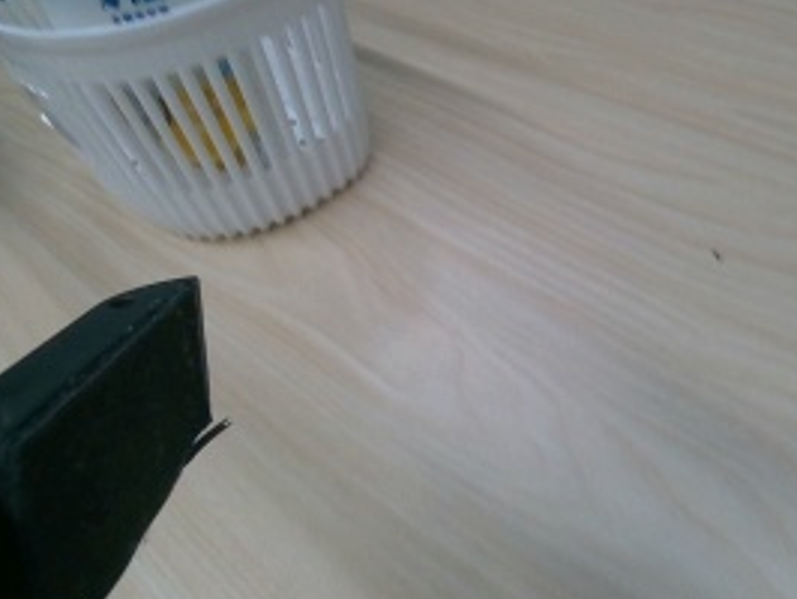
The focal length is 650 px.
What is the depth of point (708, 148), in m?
0.276
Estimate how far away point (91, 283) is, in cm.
27.0
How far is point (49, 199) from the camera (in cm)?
31.2
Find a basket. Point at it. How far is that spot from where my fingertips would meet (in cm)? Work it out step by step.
Where the fingertips would meet: pixel (502, 289), depth ≈ 11.2 cm
Basket: pixel (202, 100), depth ≈ 22.1 cm
Ahead = object depth - fingertip depth = 22.1 - 11.2 = 10.9 cm
Right of the fingertips ≈ -9.3 cm
Down from the fingertips ≈ -5.8 cm
Total distance = √(ahead² + right² + down²) = √(10.9² + (-9.3)² + (-5.8)²) = 15.5 cm
